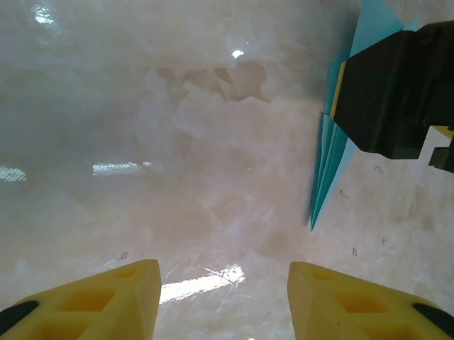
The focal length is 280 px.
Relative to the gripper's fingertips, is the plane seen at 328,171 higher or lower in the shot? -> higher
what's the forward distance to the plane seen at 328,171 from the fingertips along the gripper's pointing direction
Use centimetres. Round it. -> roughly 13 centimetres
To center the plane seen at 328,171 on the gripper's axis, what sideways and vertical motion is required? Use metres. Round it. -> 0.08 metres to the right, 0.02 metres down
